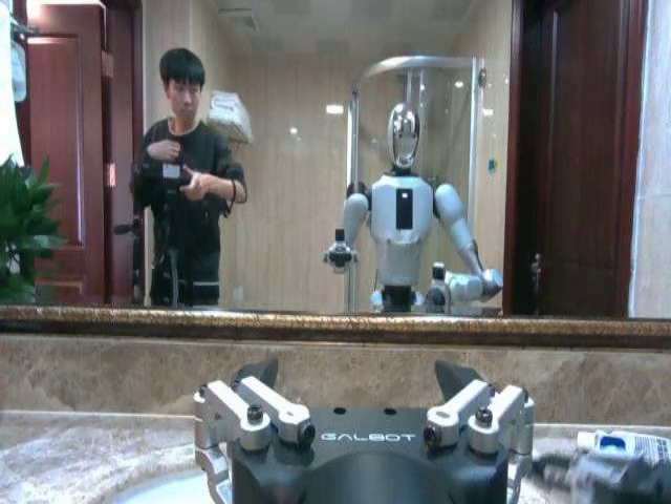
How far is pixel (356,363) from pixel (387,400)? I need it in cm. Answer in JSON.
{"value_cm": 5.9}
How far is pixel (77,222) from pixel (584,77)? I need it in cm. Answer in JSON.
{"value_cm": 236.0}
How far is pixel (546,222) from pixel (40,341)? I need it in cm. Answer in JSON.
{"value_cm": 118.6}
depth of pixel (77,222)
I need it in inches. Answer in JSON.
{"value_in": 75.5}
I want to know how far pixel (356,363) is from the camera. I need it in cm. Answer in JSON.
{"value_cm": 49.2}
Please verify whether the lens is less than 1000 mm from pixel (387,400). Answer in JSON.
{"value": true}
